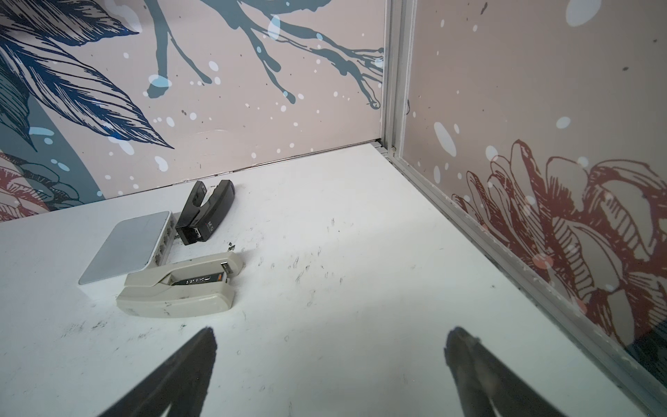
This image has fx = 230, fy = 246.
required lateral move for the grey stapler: left
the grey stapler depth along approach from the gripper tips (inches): 3.8
